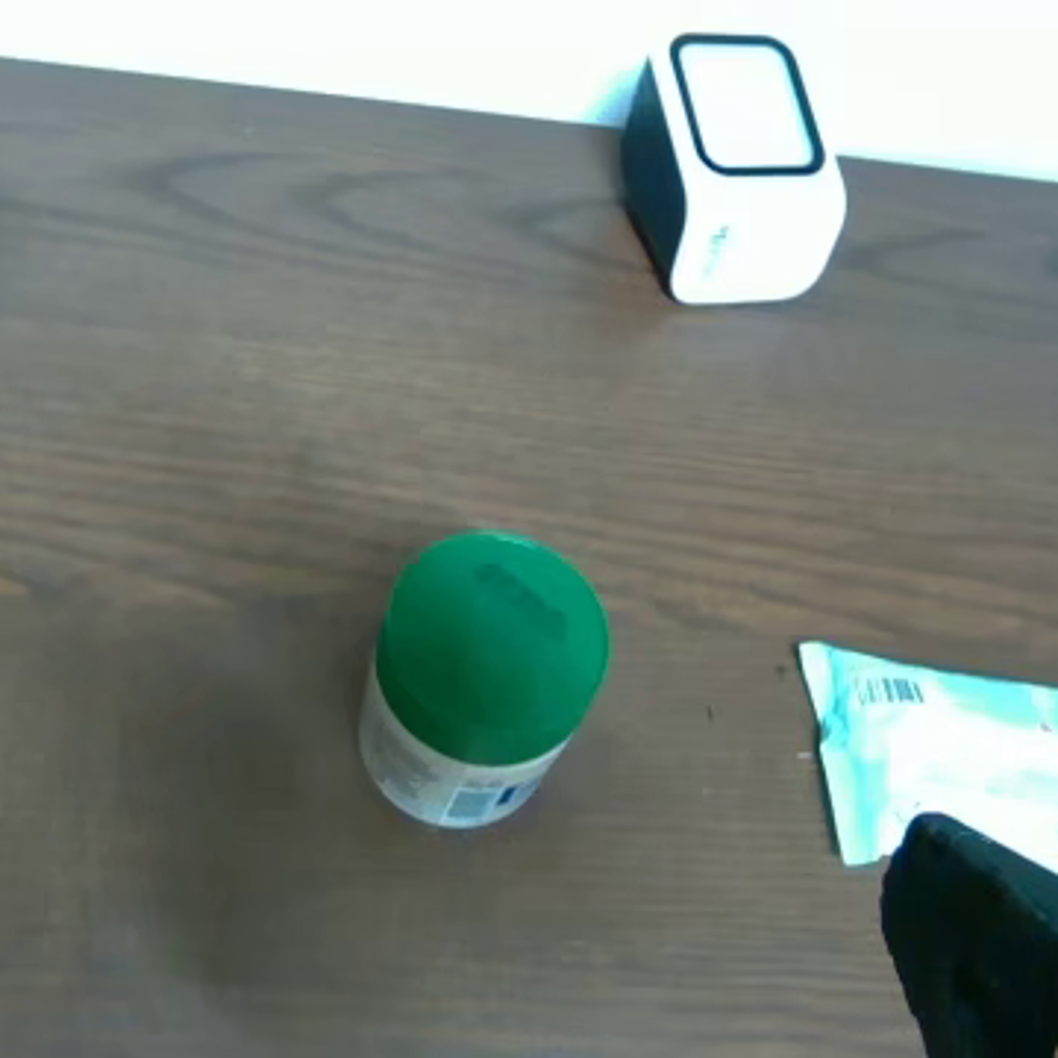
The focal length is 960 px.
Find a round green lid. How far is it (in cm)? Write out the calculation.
Pixel: (495, 633)
Opposite edges: (456, 759), (529, 542)
Size in the image = √((529 − 456)² + (759 − 542)²) = 229 px
Physical size ≈ 6.8 cm
Distance = focal length × physical size ÷ size in the image = 960 × 6.8 ÷ 229 = 28.5 cm
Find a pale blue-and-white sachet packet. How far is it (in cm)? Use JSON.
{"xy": [985, 750], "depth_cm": 34.4}
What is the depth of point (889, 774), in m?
0.341
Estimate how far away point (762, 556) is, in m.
0.410
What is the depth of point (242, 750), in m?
0.328
